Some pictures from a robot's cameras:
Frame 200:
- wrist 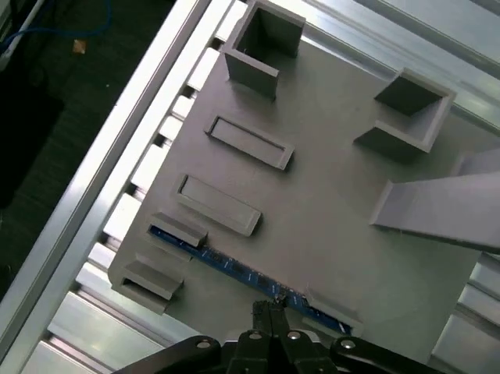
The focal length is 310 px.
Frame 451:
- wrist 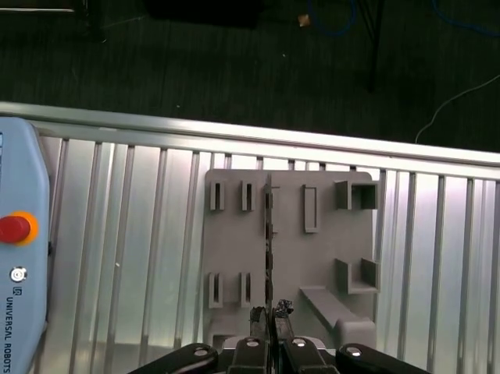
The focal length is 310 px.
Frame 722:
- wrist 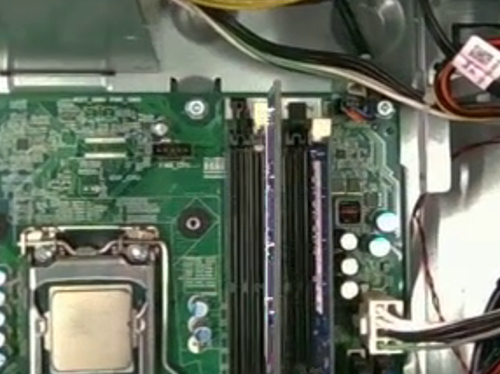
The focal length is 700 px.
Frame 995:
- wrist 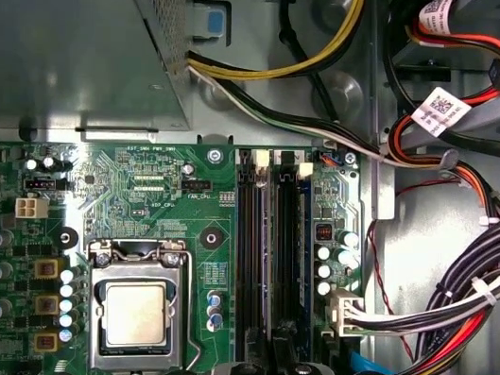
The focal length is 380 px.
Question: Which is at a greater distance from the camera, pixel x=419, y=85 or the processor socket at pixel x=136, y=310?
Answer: pixel x=419, y=85

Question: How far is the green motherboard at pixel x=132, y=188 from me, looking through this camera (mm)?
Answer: 195

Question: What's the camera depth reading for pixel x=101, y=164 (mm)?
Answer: 195

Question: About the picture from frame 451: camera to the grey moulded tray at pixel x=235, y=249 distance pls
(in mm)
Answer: 372

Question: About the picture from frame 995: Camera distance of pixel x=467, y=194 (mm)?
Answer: 227

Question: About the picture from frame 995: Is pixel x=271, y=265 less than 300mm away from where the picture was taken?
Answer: yes

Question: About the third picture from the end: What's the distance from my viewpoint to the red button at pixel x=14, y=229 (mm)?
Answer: 312

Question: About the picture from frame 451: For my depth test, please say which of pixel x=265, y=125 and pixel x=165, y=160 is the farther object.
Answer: pixel x=265, y=125

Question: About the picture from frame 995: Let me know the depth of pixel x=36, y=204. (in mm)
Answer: 181

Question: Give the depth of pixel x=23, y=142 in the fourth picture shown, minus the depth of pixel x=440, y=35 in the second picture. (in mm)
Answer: -1112

